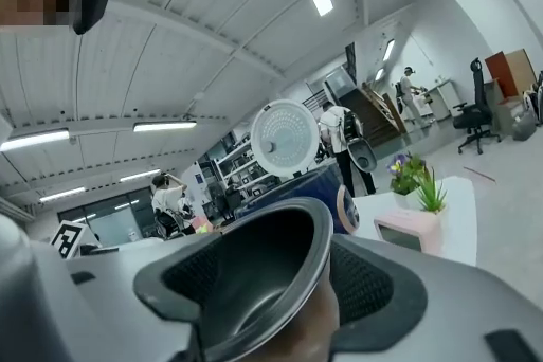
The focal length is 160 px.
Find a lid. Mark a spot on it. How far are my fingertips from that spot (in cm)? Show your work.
Where the fingertips would meet: at (264, 233), depth ≈ 10.7 cm
Lid: at (286, 137), depth ≈ 54.4 cm
Ahead = object depth - fingertip depth = 54.4 - 10.7 = 43.7 cm
Right of the fingertips ≈ 4.9 cm
Down from the fingertips ≈ -12.7 cm
Total distance = sqrt(ahead^2 + right^2 + down^2) = sqrt(43.7^2 + 4.9^2 + (-12.7)^2) = 45.8 cm
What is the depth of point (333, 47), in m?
2.68
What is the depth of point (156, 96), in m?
2.12
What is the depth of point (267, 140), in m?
0.58
